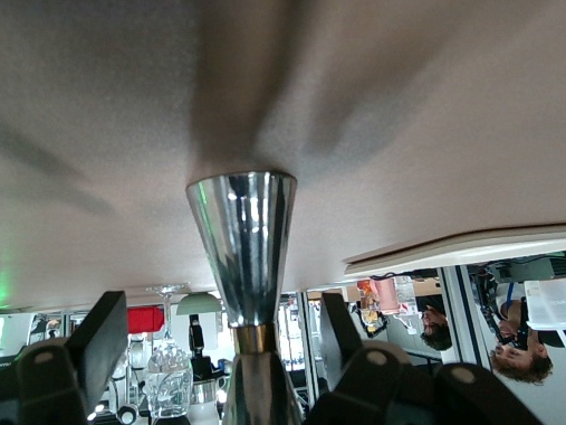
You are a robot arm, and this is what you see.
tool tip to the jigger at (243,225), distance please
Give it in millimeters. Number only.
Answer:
48
